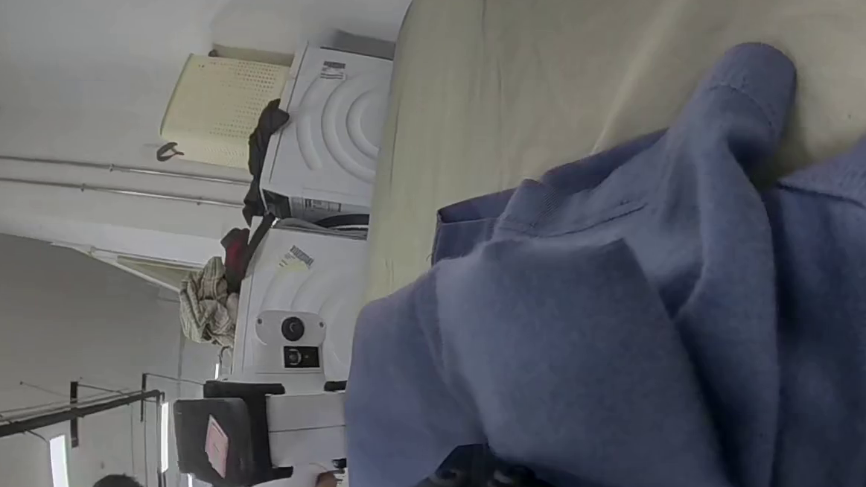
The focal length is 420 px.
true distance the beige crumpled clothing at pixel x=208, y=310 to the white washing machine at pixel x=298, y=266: 0.28 meters
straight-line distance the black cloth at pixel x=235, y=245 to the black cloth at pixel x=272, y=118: 0.40 meters
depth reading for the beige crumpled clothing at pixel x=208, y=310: 0.97 meters
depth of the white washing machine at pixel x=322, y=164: 1.17 meters
